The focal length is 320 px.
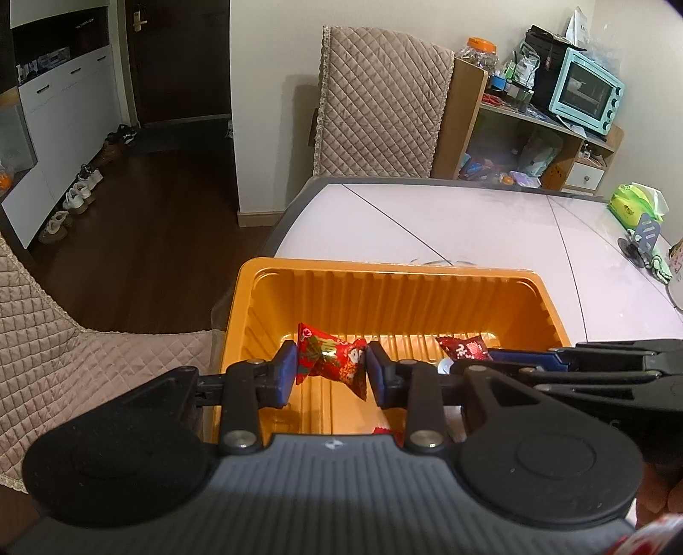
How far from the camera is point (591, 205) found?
1.849ft

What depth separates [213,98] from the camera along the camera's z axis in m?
2.256

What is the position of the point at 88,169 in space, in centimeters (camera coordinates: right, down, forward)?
(-168.0, -68.9, 162.3)

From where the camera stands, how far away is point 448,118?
3.132 feet

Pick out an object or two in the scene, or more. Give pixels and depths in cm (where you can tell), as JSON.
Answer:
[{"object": "white table", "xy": [470, 231], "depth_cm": 41.5}, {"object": "green tissue pack", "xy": [636, 205]}, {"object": "red patterned candy packet", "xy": [333, 359], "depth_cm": 14.5}, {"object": "orange ribbed plastic tray", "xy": [384, 290], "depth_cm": 26.1}, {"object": "small stand", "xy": [643, 241]}, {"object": "blue oven", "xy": [587, 94]}]

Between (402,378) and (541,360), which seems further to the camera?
(541,360)

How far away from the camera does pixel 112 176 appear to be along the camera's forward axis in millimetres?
1773

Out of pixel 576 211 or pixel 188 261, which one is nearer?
pixel 576 211

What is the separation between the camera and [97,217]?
4.837 ft

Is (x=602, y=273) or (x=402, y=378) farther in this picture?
(x=602, y=273)

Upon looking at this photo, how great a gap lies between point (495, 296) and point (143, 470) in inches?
11.56

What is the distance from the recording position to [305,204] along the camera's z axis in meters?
0.418

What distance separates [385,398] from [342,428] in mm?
149

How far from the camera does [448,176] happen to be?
102.9 cm

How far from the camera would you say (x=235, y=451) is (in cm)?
5.7

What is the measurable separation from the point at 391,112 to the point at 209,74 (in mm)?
1974

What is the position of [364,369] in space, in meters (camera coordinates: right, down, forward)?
(0.014, 0.046, 0.141)

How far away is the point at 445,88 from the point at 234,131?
82.9 cm
